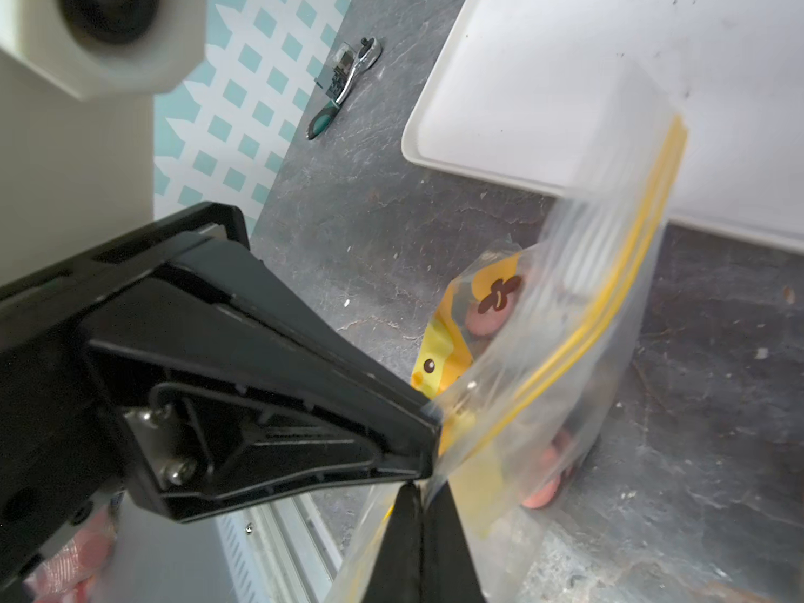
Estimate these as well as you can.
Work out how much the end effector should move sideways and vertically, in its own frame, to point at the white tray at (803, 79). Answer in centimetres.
right 17.2 centimetres, then up 9.9 centimetres
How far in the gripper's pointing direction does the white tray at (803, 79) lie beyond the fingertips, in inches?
roughly 5.0 inches
